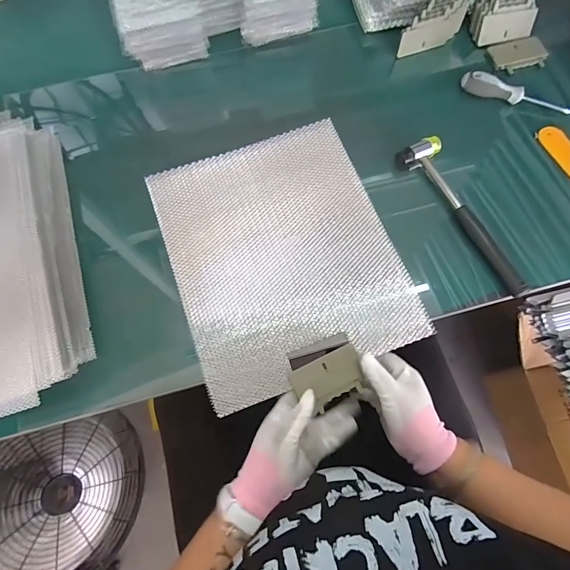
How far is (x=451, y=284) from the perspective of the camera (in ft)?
3.551

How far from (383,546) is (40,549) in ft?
2.722

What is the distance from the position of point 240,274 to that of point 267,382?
137 mm

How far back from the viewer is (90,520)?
2.724ft

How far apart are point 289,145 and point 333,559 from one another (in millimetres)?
467

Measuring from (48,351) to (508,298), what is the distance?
1.772 ft

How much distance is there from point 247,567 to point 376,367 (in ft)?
0.747

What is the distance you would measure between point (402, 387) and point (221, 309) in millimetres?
230

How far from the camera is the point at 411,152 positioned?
0.492 meters

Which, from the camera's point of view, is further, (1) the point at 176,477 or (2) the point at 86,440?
(2) the point at 86,440

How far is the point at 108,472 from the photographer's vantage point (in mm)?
897

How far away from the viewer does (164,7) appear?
1.535 feet

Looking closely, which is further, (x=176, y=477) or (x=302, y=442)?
(x=176, y=477)

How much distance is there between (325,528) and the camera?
28.1cm

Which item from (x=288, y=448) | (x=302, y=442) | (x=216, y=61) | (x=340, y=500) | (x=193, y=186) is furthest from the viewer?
(x=216, y=61)

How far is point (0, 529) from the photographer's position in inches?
28.31

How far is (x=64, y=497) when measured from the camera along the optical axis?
792 millimetres

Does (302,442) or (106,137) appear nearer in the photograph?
(302,442)

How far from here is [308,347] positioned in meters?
0.439

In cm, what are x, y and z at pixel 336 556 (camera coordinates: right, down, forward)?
(3.8, 19.8, 26.4)

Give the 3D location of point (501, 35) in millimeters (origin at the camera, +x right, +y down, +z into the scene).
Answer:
(340, -392, 569)

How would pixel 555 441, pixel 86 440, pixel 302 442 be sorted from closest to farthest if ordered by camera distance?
1. pixel 302 442
2. pixel 555 441
3. pixel 86 440

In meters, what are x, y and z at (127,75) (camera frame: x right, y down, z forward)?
(-0.368, -0.490, 0.847)
